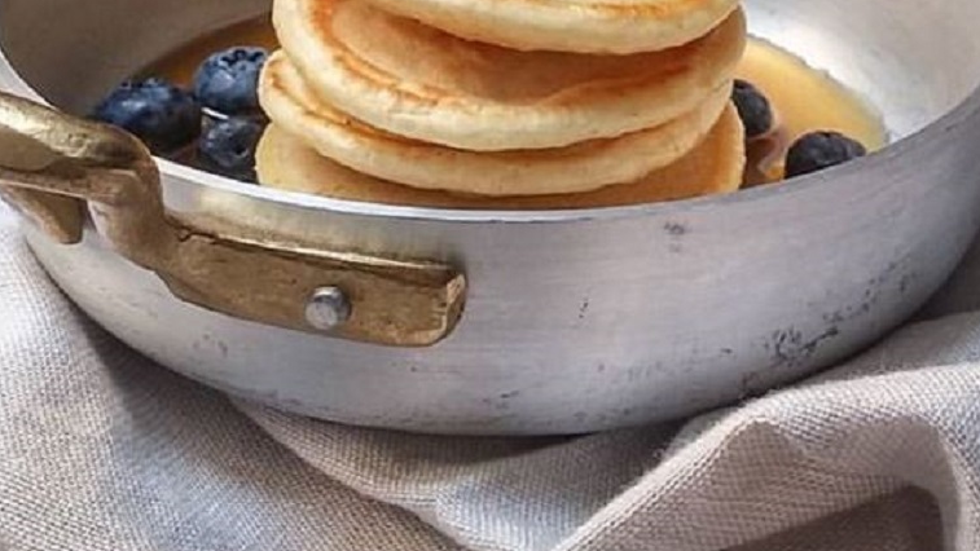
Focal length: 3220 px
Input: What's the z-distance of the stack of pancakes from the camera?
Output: 48.6 centimeters
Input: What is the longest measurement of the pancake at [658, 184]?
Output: 7.6 centimeters
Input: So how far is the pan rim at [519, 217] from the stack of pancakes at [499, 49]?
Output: 4.7 centimeters
